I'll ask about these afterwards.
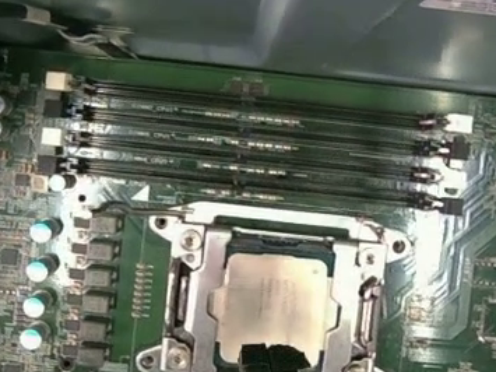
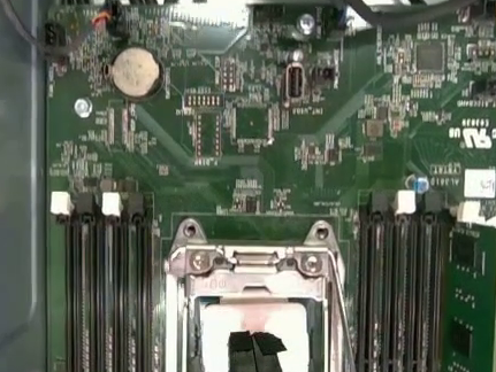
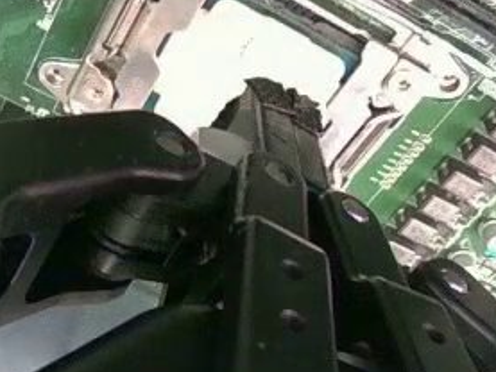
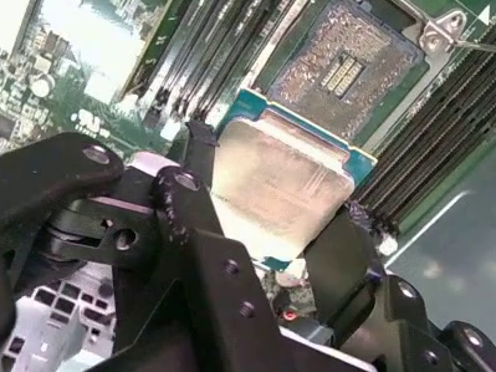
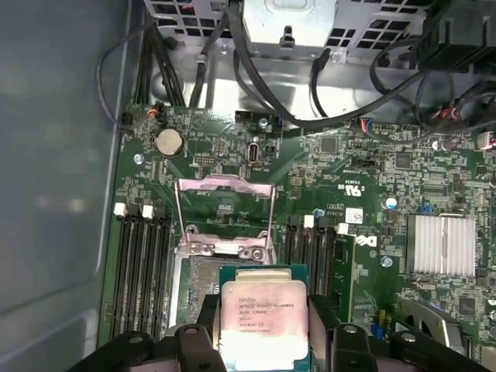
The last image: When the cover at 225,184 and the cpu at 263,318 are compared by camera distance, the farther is the cover.
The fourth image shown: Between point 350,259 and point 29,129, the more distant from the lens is point 29,129.
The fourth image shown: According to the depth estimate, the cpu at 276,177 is 0.14 metres from the camera.
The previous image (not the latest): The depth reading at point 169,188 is 0.11 metres.
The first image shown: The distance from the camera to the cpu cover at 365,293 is 0.22 metres.
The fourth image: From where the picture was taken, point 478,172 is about 0.26 metres away.
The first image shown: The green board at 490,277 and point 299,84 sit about 0.11 metres from each other.
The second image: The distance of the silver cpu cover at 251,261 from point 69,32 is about 0.12 metres.
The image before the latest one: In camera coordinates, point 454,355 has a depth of 0.11 metres.
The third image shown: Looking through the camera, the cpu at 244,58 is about 0.18 metres away.
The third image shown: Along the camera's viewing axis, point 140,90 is 0.19 metres out.
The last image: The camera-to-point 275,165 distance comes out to 0.24 metres.
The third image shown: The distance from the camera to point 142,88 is 0.19 metres.
